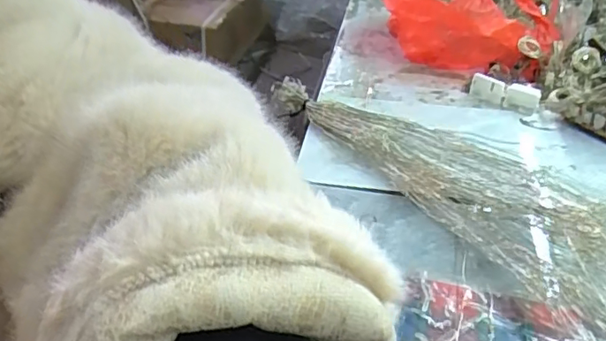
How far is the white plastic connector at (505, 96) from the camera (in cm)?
43.8
